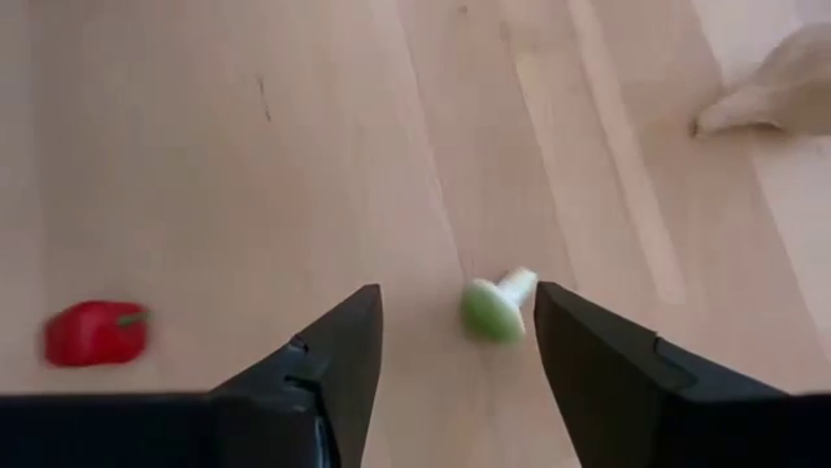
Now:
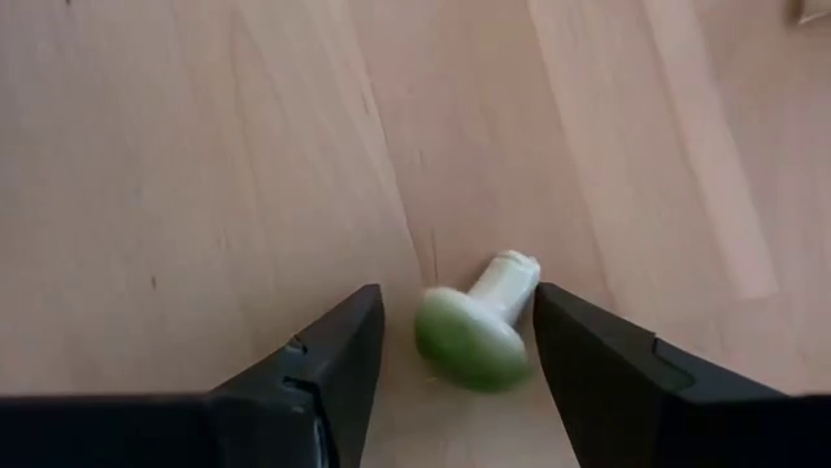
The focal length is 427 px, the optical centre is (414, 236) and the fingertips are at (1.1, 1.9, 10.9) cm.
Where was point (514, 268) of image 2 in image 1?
[519, 272]
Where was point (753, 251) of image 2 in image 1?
[670, 271]
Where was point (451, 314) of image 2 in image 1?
[484, 295]
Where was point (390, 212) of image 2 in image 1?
[444, 238]
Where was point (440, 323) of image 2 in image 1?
[474, 299]
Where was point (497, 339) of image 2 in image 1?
[511, 313]
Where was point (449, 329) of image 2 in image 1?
[482, 304]
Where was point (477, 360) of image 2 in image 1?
[495, 322]
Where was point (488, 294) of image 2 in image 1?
[507, 286]
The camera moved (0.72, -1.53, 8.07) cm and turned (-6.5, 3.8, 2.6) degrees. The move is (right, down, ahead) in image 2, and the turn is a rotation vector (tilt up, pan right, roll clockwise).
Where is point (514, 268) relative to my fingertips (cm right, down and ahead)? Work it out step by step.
In image 1: (519, 272)
Lens distortion: small
With the camera's turn undone = (519, 272) rotated by (6.5, -3.8, -2.6) degrees = (490, 219)
Parallax in y = 219 − 268 = -49 px
Pixels from centre = 219 − 236 = -17 px
Depth = (focal length × move down − pixels from centre × move ahead) / parallax = (427 × (-1.53) − (-17) × 8.07) / (-49) = (-653.31 − (-137.19)) / (-49) = -516.12 / (-49) = 10.5 cm
Right of the camera = (x − centre x) × depth / focal length = (514 − 414) × 10.5 / 427 = 2.5 cm
Down from the camera = (y − centre y) × depth / focal length = (268 − 236) × 10.5 / 427 = 0.8 cm
Offset = (right, down, depth) − fingertips = (2.5, 0.8, 10.5) − (1.1, 1.9, 10.9) = (1.4, -1.1, -0.4) cm
Would closing now pinch that exact spot? maybe
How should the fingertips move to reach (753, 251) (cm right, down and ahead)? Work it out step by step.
In image 1: (670, 271)
Lens distortion: small
With the camera's turn undone = (670, 271) rotated by (6.5, -3.8, -2.6) degrees = (633, 212)
Parallax in x = 633 − 753 = -120 px
Pixels from centre = 633 − 414 = 219 px
Depth = (focal length × move right − pixels from centre × move ahead) / parallax = (427 × 0.72 − 219 × 8.07) / (-120) = (307.44 − 1767.33) / (-120) = -1459.89 / (-120) = 12.2 cm
Right of the camera = (x − centre x) × depth / focal length = (753 − 414) × 12.2 / 427 = 9.7 cm
Down from the camera = (y − centre y) × depth / focal length = (251 − 236) × 12.2 / 427 = 0.4 cm
Offset = (right, down, depth) − fingertips = (9.7, 0.4, 12.2) − (1.1, 1.9, 10.9) = (8.6, -1.5, 1.3) cm
Would closing now pinch that exact spot? no
